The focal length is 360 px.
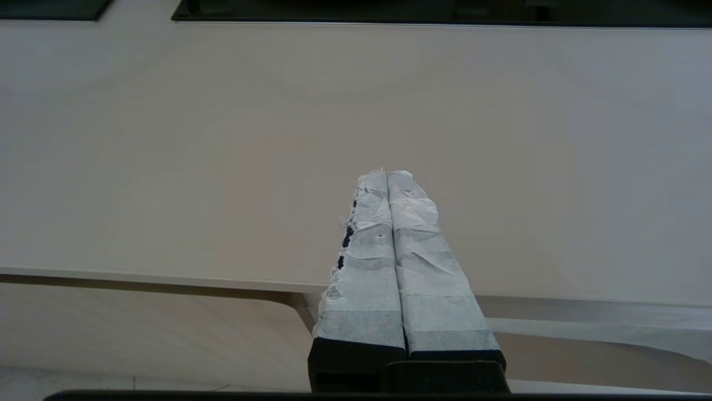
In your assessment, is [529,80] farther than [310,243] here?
Yes

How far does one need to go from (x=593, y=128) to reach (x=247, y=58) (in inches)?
12.52

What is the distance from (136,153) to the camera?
293mm

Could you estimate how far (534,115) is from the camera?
30.2 cm

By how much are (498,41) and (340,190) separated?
234 millimetres

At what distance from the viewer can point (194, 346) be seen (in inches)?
11.13

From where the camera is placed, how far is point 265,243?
0.24m

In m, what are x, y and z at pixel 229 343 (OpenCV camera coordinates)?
(-0.098, 0.106, 0.276)

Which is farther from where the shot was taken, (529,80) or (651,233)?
(529,80)

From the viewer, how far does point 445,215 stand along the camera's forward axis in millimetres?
252

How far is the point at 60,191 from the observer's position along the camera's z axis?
274mm

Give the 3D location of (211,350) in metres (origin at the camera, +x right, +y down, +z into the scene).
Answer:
(-0.116, 0.115, 0.286)

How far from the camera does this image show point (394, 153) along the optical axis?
28.5cm

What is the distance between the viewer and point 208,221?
0.838ft

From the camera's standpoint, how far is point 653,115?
29.7cm

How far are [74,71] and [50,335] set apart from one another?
0.25m

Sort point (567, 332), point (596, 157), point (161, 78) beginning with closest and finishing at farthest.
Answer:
point (567, 332), point (596, 157), point (161, 78)

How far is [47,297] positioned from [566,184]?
37.5cm

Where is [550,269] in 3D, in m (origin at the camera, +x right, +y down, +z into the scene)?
(0.123, 0.041, 0.228)

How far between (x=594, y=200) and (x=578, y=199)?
0.01 m

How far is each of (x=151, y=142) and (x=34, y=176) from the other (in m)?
0.09

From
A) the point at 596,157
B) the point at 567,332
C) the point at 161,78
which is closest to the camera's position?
the point at 567,332
